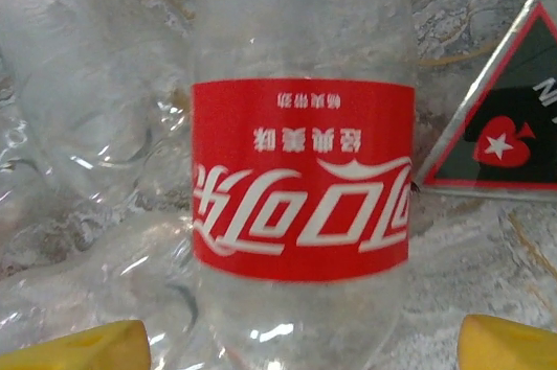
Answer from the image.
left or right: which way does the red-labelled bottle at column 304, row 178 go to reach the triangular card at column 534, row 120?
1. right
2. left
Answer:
1. right
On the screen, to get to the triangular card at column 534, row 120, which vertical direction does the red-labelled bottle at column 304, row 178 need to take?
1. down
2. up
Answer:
2. up
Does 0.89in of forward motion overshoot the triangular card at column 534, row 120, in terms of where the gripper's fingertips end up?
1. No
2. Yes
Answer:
1. No
